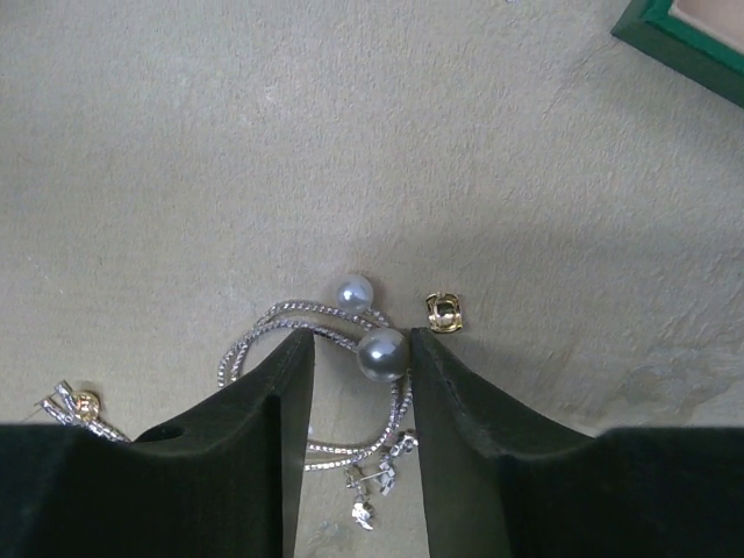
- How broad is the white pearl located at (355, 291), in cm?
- 1.1 cm
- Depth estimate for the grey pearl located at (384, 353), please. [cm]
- 15.1 cm
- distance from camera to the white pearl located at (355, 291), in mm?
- 147 mm
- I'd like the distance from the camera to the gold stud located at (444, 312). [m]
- 0.147 m
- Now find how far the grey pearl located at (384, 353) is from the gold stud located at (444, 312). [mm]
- 22 mm
